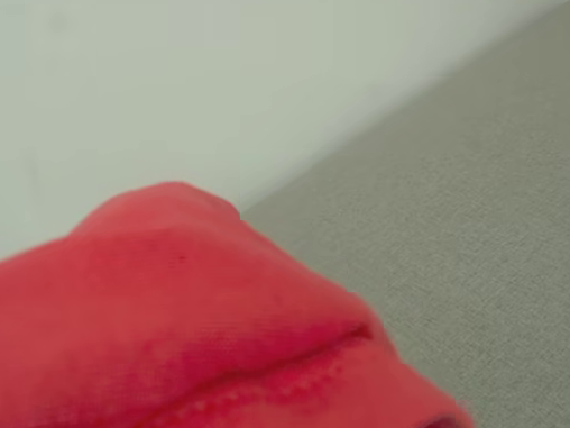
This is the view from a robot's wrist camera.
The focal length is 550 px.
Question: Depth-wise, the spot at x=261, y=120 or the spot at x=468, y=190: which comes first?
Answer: the spot at x=468, y=190

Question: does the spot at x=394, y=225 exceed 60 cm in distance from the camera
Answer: no

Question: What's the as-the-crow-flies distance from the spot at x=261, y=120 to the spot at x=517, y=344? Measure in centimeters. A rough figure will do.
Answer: 32 cm

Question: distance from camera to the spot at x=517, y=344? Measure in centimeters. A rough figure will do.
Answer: 33 cm

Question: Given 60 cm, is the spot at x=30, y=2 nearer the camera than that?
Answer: yes

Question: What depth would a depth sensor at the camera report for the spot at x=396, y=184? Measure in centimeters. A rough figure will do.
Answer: 45 cm

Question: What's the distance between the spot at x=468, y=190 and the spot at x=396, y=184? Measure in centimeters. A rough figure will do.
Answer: 5 cm

